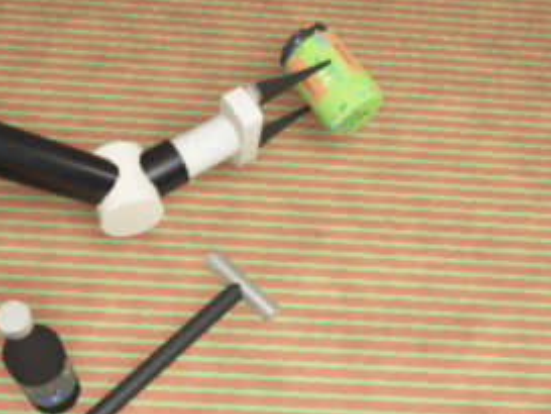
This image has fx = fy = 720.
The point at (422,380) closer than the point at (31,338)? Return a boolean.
false
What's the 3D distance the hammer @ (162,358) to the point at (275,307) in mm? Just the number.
151
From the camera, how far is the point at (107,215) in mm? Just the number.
765
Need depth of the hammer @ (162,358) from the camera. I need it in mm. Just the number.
826
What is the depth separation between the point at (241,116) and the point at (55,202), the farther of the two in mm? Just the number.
135
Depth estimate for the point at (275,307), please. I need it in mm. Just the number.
875
